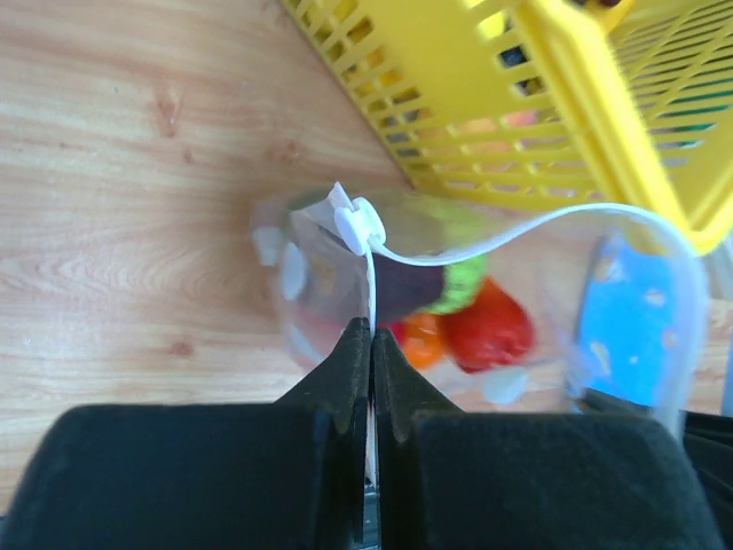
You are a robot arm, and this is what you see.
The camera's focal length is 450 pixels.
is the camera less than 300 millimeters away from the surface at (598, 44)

yes

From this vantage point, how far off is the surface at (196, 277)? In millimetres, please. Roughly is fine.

From the viewpoint of this photo, the surface at (196, 277) is 334 millimeters away.

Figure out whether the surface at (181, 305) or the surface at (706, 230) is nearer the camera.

The nearer to the camera, of the surface at (706, 230) and the surface at (181, 305), is the surface at (706, 230).

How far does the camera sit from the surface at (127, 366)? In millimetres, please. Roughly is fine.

The camera sees the surface at (127, 366) at a depth of 320 millimeters.

